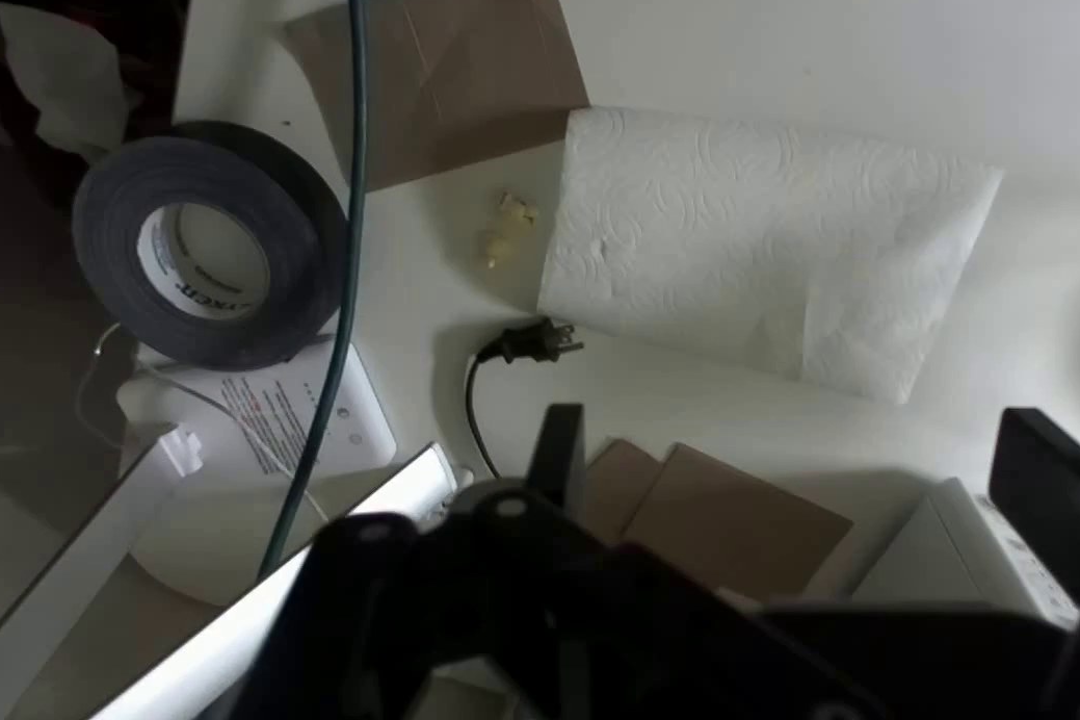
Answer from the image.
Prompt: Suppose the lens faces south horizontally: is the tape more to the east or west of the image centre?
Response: east

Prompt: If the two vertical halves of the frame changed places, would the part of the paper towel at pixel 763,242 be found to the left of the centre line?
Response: yes

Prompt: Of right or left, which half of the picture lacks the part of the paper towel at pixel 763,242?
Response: left

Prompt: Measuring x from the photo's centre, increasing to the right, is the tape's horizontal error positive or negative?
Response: negative

